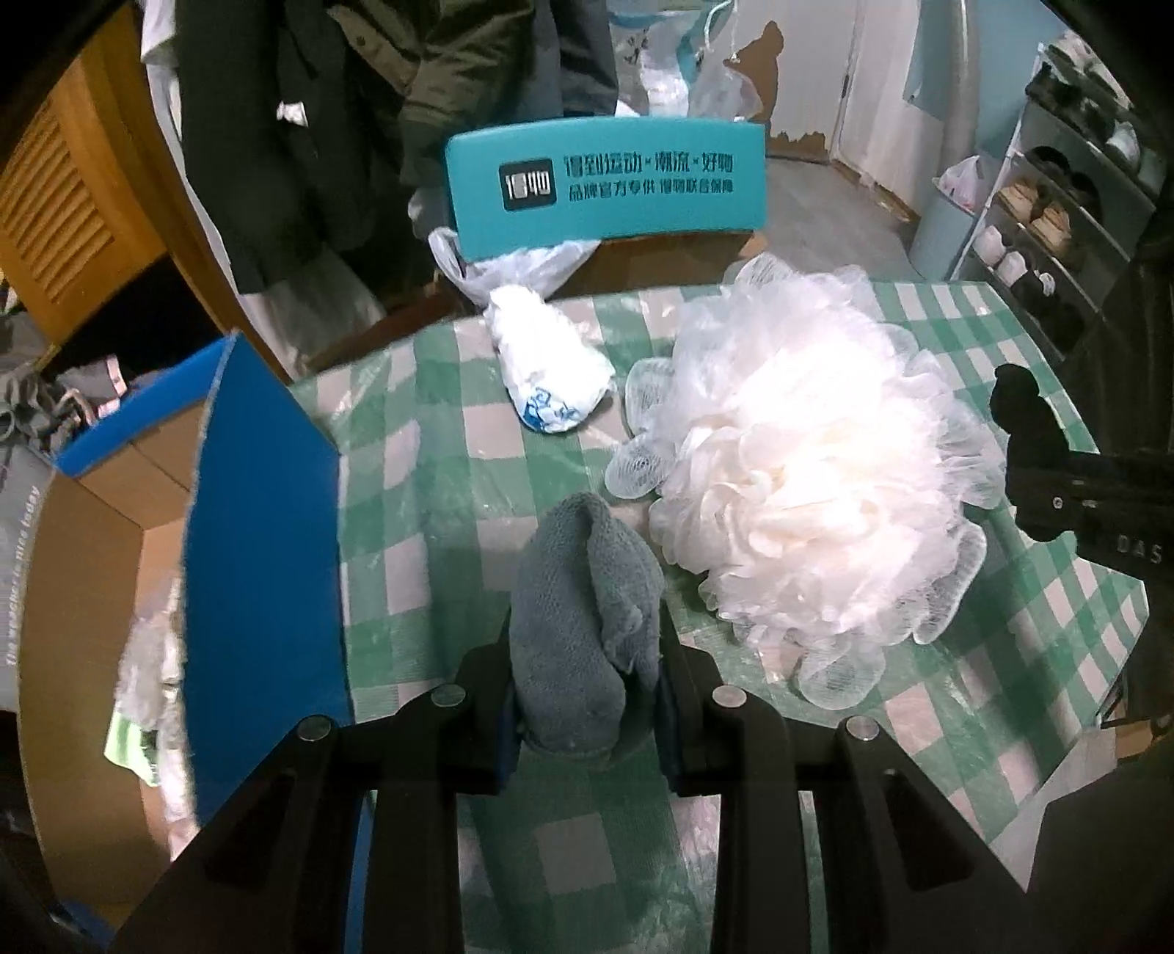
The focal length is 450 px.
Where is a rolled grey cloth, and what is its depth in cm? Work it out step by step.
Position in the image: (583, 616)
Edge pixels: (507, 629), (660, 634)
Size in pixels = sqrt((660 - 507)**2 + (634 - 629)**2) = 153 px
True size ~ 3.0 cm
Depth = focal length * true size / size in pixels = 450 * 3.0 / 153 = 8.8 cm
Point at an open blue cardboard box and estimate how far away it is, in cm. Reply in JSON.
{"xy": [257, 558], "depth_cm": 14.3}
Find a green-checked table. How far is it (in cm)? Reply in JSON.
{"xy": [411, 470], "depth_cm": 22.4}
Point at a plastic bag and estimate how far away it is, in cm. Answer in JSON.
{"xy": [513, 268], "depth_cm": 40.4}
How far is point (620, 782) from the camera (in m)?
0.16
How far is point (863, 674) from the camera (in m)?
0.17
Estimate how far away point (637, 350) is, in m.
0.26
